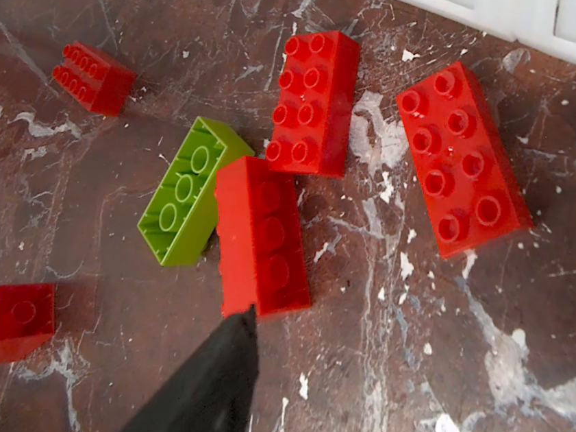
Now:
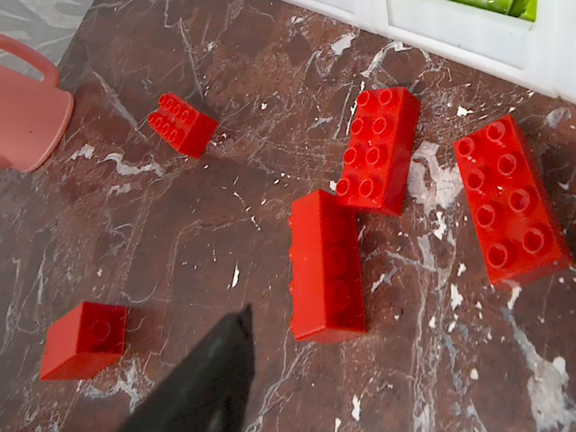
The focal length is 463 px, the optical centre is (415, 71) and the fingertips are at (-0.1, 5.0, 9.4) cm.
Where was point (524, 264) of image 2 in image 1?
[479, 237]
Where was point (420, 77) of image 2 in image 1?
[359, 16]
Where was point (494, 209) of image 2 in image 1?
[444, 175]
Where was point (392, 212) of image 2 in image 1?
[332, 175]
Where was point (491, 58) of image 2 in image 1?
out of view
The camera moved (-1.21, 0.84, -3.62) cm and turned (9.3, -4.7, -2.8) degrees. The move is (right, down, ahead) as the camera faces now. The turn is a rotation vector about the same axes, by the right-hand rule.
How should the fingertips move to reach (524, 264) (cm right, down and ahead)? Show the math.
In image 1: (479, 237)
Lens distortion: small
Corrected for the turn = (479, 237) rotated by (-9.3, 4.7, 2.8) degrees = (514, 336)
Shift in y = 336 - 264 = 72 px
Pixels from centre = 336 - 71 = 265 px
Depth = (focal length * move down - pixels from centre * move ahead) / shift = (463 * 0.84 - 265 * (-3.62)) / 72 = (388.92 - (-959.3)) / 72 = 1348.22 / 72 = 18.7 cm
Right of the camera: about 4.5 cm
Down from the camera: about 7.3 cm
From the fingertips = (right, down, depth) - fingertips = (4.5, 7.3, 18.7) - (-0.1, 5.0, 9.4) = (4.6, 2.3, 9.3) cm
Would closing now pinch that exact spot? no
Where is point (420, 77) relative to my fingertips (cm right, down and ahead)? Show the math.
In image 1: (359, 16)
Lens distortion: small
Corrected for the turn = (359, 16) rotated by (-9.3, 4.7, 2.8) degrees = (398, 90)
Shift in x = 398 - 420 = -22 px
Pixels from centre = 398 - 415 = -17 px
Depth = (focal length * move right - pixels from centre * move ahead) / shift = (463 * (-1.21) - (-17) * (-3.62)) / (-22) = (-560.23 - 61.54) / (-22) = -621.77 / (-22) = 28.3 cm
Right of the camera = (x - centre x) * depth / focal length = (420 - 415) * 28.3 / 463 = 0.3 cm
Down from the camera = (y - centre y) * depth / focal length = (77 - 71) * 28.3 / 463 = 0.4 cm
From the fingertips = (right, down, depth) - fingertips = (0.3, 0.4, 28.3) - (-0.1, 5.0, 9.4) = (0.4, -4.6, 18.9) cm
Would closing now pinch that exact spot? no
